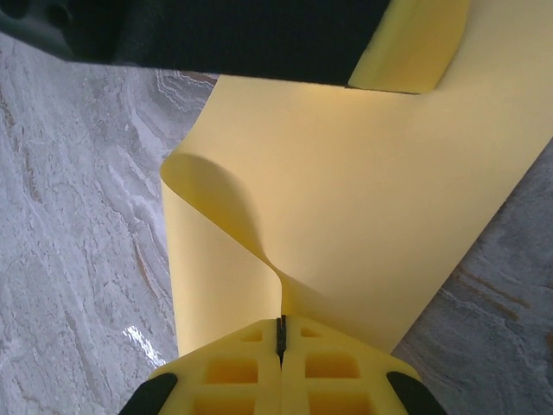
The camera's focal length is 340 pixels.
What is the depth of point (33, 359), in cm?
17.3
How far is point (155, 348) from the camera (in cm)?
13.0
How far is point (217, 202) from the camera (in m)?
0.115
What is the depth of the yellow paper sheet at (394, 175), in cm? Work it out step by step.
True size ~ 10.7 cm
Opposite edges: (162, 178), (523, 174)
Size in the image = sqrt((523 - 162)**2 + (178 - 174)**2) = 361 px
Depth = focal length * true size / size in the image = 340 * 10.7 / 361 = 10.1 cm
